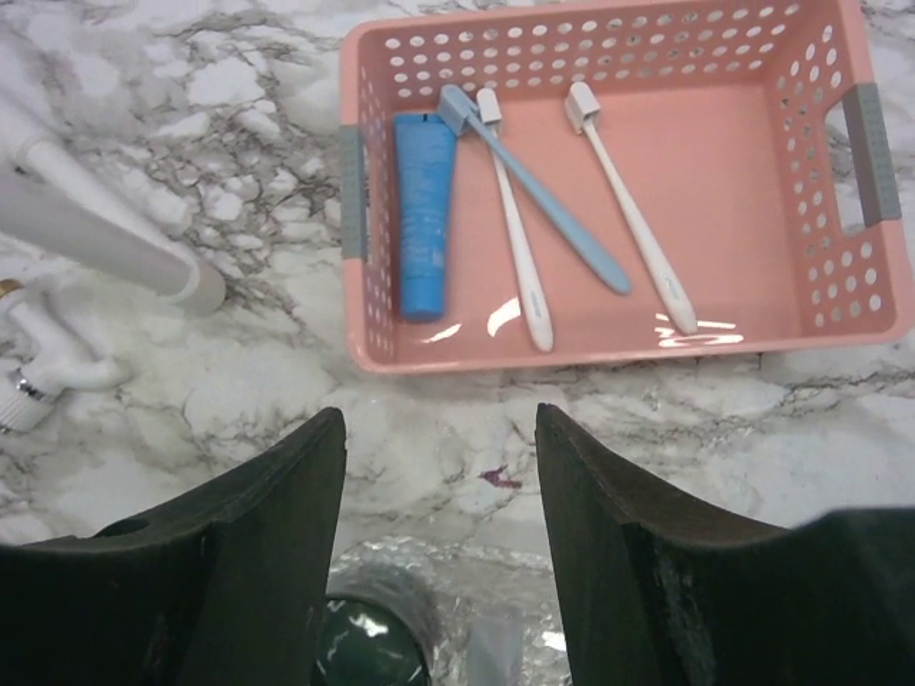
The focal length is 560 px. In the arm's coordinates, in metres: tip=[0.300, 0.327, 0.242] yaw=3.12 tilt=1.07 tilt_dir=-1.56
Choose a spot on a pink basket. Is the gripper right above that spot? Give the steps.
Pink basket: at (716, 92)
Where the gripper would land: (475, 444)
Error right in the picture ~ 0.176 m
Error up in the picture ~ 0.243 m
Picture right, in the arm's axes = (cos(yaw), sin(yaw)) = (cos(3.12), sin(3.12)) = (-1.000, 0.022)
Picture up, in the arm's axes = (-sin(yaw), cos(yaw)) = (-0.022, -1.000)
Move = error right * picture right + error up * picture up = 0.176 * (-1.000, 0.022) + 0.243 * (-0.022, -1.000) = (-0.181, -0.239) m
New position = tip + move = (0.300, 0.327) + (-0.181, -0.239) = (0.119, 0.088) m
Distance to move = sqrt((-0.181)**2 + (-0.239)**2) = 0.300 m
Lined up (within 0.02 m)? 0.300 >= 0.02, so no
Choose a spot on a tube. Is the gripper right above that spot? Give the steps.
Tube: at (426, 143)
Where the gripper would land: (475, 444)
Error right in the picture ~ -0.029 m
Error up in the picture ~ 0.203 m
Picture right, in the arm's axes = (cos(yaw), sin(yaw)) = (cos(3.12), sin(3.12)) = (-1.000, 0.022)
Picture up, in the arm's axes = (-sin(yaw), cos(yaw)) = (-0.022, -1.000)
Move = error right * picture right + error up * picture up = -0.029 * (-1.000, 0.022) + 0.203 * (-0.022, -1.000) = (0.025, -0.204) m
New position = tip + move = (0.300, 0.327) + (0.025, -0.204) = (0.325, 0.123) m
Distance to move = sqrt(0.025**2 + (-0.204)**2) = 0.206 m
Lined up (within 0.02 m)? 0.206 >= 0.02, so no
